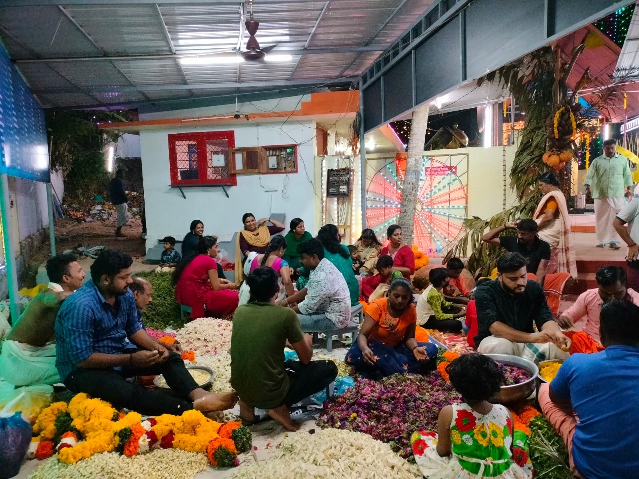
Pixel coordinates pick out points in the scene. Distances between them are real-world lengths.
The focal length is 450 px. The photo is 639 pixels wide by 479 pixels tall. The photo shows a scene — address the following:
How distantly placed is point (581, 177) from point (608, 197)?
7571mm

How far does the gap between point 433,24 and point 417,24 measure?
2.34 feet

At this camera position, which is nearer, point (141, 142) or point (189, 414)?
point (189, 414)

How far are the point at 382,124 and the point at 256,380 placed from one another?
6186mm

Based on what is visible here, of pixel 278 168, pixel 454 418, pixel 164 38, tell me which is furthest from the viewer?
pixel 278 168

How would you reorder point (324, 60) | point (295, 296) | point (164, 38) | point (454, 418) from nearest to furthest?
point (454, 418), point (295, 296), point (164, 38), point (324, 60)

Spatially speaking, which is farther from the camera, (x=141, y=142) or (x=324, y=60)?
(x=141, y=142)

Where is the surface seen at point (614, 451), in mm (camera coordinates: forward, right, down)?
(2191, 1423, 1022)

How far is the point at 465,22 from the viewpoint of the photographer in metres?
5.18

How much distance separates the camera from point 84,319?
3506mm

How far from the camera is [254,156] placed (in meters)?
11.3

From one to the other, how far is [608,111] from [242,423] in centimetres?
900

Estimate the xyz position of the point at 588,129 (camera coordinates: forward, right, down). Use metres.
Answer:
(9.17, 5.42, -2.22)

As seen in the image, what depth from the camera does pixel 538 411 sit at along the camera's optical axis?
3336mm

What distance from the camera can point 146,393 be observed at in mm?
3658

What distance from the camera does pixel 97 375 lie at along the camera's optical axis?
141 inches

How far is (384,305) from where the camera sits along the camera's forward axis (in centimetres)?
428

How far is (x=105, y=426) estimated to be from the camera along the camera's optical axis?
3250 mm

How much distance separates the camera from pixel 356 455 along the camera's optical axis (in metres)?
2.93

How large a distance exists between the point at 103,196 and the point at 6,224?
1606 cm

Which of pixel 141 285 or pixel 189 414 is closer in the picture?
pixel 189 414

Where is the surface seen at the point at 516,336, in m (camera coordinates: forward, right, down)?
(3.84, 1.66, 0.82)

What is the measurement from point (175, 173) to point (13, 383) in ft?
27.7
